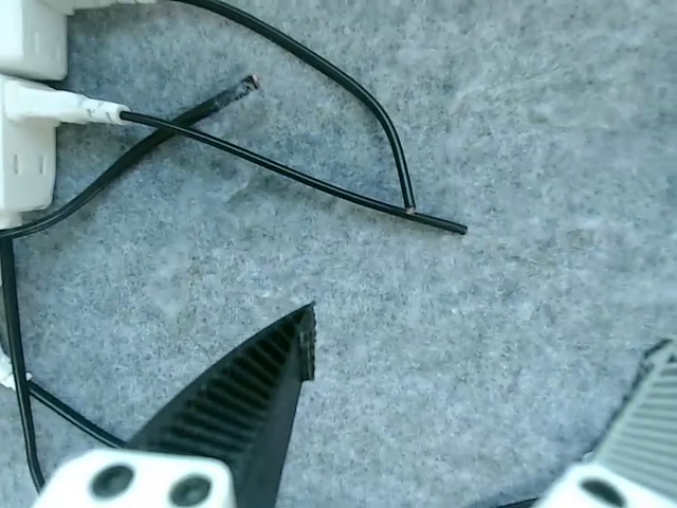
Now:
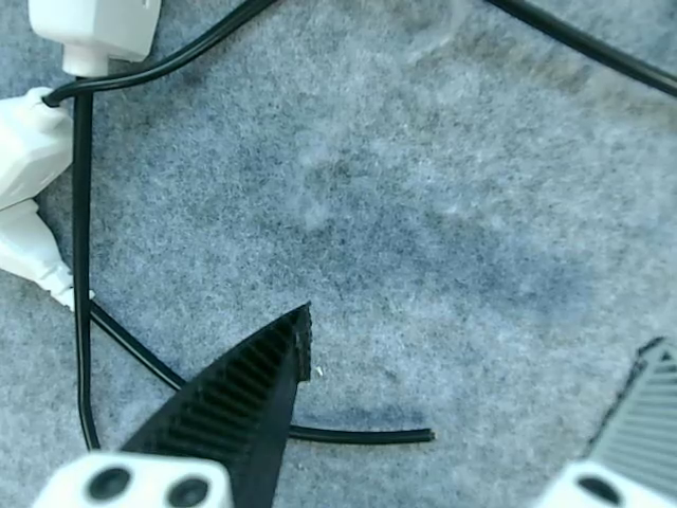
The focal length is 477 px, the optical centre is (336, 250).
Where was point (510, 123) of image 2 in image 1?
[296, 232]
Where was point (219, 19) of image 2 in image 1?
[98, 176]
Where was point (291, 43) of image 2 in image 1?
[149, 189]
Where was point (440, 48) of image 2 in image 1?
[245, 188]
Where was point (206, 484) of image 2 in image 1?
on the gripper
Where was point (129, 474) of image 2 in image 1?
on the gripper
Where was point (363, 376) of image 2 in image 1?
hidden
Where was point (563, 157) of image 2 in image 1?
[331, 251]
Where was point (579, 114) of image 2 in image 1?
[335, 224]
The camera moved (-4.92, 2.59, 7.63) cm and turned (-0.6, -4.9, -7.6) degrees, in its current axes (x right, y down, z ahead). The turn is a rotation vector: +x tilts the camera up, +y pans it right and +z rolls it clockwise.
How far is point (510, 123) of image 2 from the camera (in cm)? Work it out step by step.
Match in image 1: (296, 232)
Lens distortion: small
With the camera's turn undone = (296, 232) rotated by (0.6, 4.9, 7.6) degrees = (340, 225)
Parallax in x = 340 − 510 = -170 px
Pixels from centre = 340 − 336 = 4 px
Depth = (focal length × move right − pixels from centre × move ahead) / parallax = (477 × (-4.92) − 4 × 7.63) / (-170) = (-2346.84 − 30.52) / (-170) = -2377.36 / (-170) = 14.0 cm
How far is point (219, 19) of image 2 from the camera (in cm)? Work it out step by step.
Match in image 1: (98, 176)
Lens distortion: small
With the camera's turn undone = (98, 176) rotated by (0.6, 4.9, 7.6) degrees = (158, 147)
Parallax in y = 147 − 19 = 128 px
Pixels from centre = 147 − 250 = -103 px
Depth = (focal length × move down − pixels from centre × move ahead) / parallax = (477 × 2.59 − (-103) × 7.63) / 128 = (1235.43 − (-785.89)) / 128 = 2021.32 / 128 = 15.8 cm
